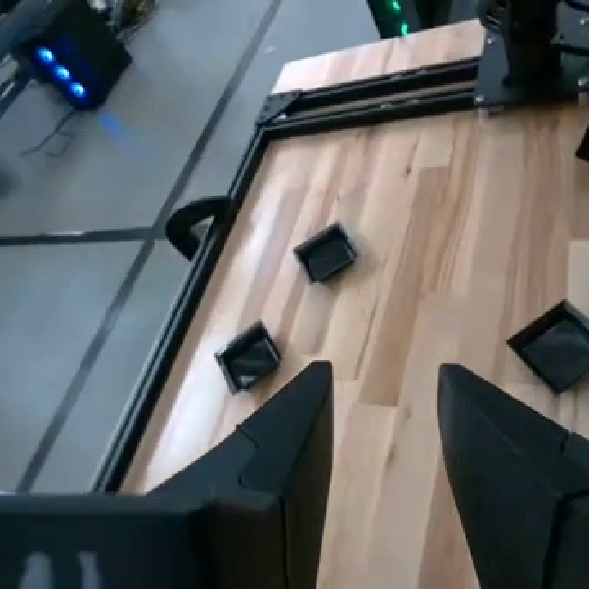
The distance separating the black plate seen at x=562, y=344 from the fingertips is 0.358 m.
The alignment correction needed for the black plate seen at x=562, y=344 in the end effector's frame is 0.164 m to the right and 0.125 m down.
